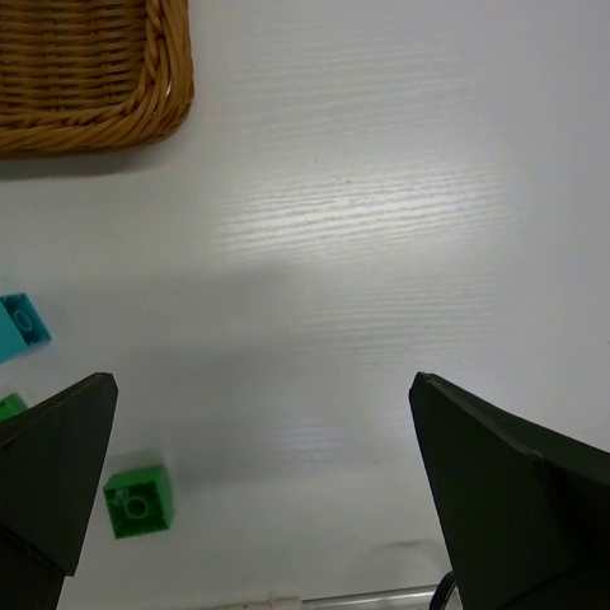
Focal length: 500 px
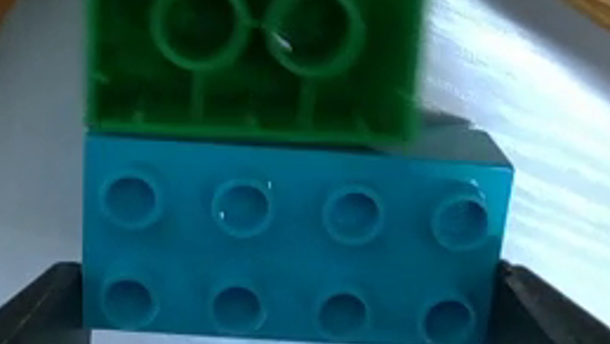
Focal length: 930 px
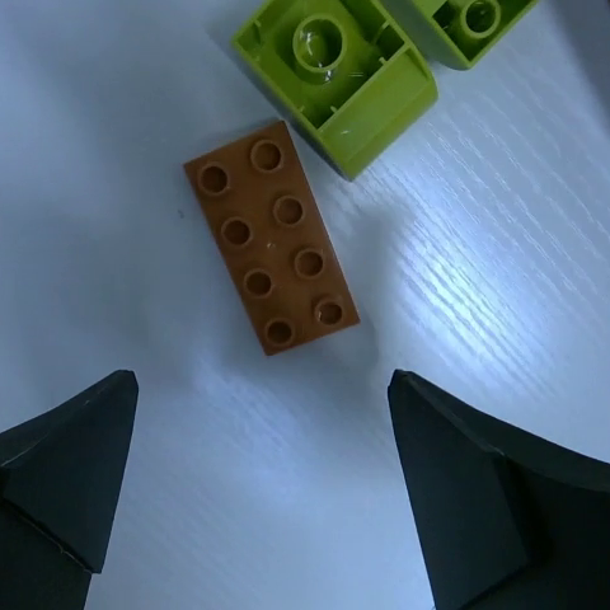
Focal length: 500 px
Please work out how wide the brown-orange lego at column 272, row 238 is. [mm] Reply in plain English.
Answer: The width of the brown-orange lego at column 272, row 238 is 31 mm.
